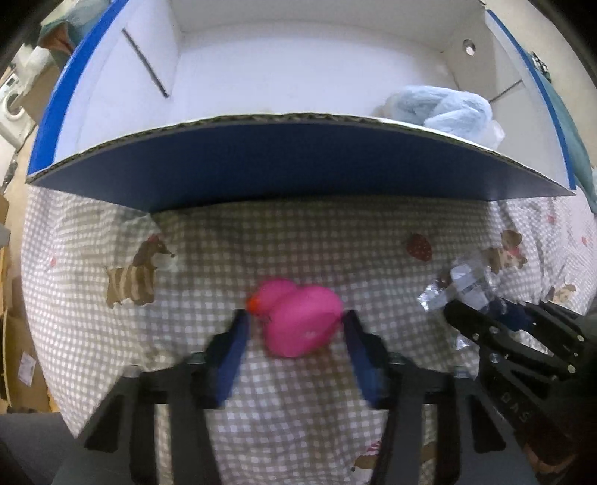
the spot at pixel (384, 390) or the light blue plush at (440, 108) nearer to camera The spot at pixel (384, 390).
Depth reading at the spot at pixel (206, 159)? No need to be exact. ~65 mm.
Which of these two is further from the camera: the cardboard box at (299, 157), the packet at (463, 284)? The packet.
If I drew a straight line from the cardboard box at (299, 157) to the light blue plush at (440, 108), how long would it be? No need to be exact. ~105 mm.
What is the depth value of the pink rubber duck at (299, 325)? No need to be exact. ~105 mm.
